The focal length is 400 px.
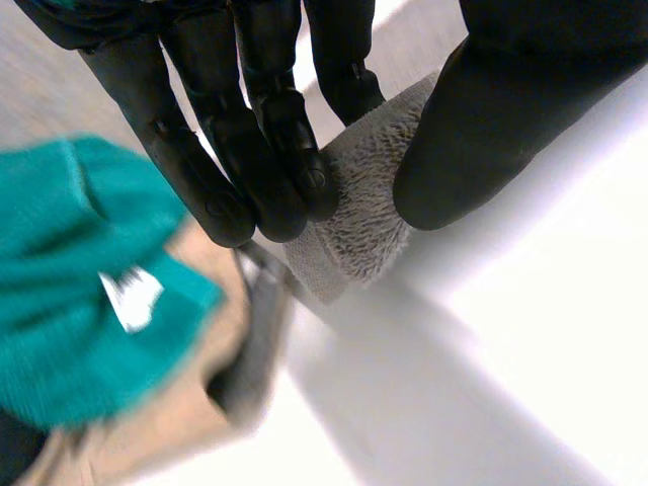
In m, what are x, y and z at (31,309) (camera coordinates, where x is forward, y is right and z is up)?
(0.274, -0.204, -0.044)

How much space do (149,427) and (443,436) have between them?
0.154 meters

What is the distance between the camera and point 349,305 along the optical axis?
9.06 inches

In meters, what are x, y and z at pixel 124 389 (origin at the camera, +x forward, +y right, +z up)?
(0.266, -0.136, -0.097)

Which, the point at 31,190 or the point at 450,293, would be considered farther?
the point at 31,190

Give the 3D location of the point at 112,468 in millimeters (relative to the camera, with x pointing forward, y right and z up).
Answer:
(225, -121, -127)

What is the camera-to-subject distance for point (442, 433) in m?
0.172

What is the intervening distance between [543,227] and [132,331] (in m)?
0.273

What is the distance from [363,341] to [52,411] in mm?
206

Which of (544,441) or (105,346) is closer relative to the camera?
(544,441)

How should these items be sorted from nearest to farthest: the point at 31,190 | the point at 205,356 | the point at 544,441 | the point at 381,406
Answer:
the point at 544,441 < the point at 381,406 < the point at 205,356 < the point at 31,190

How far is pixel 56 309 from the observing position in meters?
0.280

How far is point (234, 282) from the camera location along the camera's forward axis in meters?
0.277

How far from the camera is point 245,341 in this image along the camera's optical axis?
0.251 metres

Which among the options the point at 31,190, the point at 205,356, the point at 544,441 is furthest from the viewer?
the point at 31,190

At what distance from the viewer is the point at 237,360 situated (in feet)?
0.802

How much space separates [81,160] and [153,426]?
0.879ft

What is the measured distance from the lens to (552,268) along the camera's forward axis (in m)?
0.188

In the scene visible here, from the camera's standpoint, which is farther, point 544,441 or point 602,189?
point 602,189

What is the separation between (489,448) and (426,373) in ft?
0.132

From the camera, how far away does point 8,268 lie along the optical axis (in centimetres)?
27.5

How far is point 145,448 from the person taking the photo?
0.704 ft

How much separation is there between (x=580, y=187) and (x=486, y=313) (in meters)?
0.081
